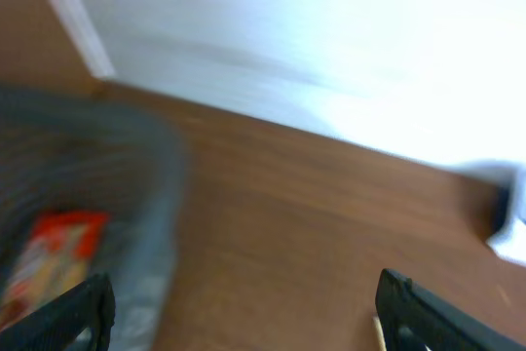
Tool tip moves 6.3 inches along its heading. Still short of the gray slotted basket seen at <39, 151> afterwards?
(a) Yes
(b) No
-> a
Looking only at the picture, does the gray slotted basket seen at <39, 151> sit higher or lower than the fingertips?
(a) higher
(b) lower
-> a
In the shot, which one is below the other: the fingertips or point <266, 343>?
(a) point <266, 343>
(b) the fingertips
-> a
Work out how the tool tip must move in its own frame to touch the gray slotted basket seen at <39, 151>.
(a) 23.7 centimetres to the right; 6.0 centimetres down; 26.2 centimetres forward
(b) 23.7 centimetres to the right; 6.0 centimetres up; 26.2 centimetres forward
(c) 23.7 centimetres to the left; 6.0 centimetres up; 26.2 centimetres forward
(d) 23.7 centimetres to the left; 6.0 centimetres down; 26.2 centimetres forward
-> d
